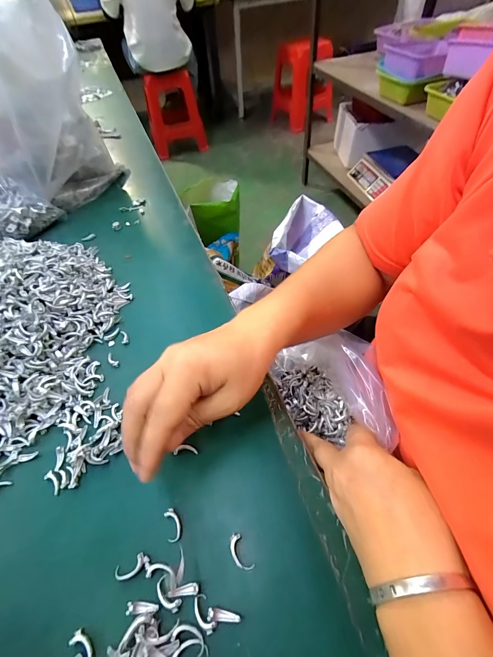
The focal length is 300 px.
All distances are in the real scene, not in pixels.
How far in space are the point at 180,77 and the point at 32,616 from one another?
210.5 cm

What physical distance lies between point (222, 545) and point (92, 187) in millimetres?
560

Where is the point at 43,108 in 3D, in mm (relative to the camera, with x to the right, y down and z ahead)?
(-282, -306, 416)

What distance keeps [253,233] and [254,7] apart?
0.998 metres

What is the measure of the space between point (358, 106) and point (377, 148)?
0.615 feet

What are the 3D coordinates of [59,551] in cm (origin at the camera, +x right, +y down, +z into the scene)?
(-13.6, 16.2, 21.7)

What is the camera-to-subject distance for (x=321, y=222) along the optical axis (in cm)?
78.4

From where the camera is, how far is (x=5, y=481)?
250 millimetres

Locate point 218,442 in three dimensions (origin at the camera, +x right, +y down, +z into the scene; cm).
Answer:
(-2.4, 9.8, 25.9)

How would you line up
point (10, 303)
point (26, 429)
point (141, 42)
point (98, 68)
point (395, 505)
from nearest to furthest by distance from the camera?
1. point (395, 505)
2. point (26, 429)
3. point (10, 303)
4. point (98, 68)
5. point (141, 42)

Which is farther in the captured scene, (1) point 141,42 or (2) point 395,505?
(1) point 141,42

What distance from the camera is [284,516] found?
0.730ft

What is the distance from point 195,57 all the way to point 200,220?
1.444 metres

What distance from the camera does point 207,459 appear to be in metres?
0.250

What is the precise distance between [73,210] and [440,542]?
2.002 ft

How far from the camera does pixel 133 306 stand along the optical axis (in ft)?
1.196

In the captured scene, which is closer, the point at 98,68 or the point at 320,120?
the point at 98,68

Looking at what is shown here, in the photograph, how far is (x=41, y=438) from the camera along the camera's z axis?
27.2 centimetres

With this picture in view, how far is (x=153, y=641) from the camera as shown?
0.594 ft

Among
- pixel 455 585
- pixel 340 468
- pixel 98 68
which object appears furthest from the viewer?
pixel 98 68

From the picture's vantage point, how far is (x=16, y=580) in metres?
0.210

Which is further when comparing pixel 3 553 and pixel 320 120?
pixel 320 120

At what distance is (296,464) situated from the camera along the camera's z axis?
0.242 metres
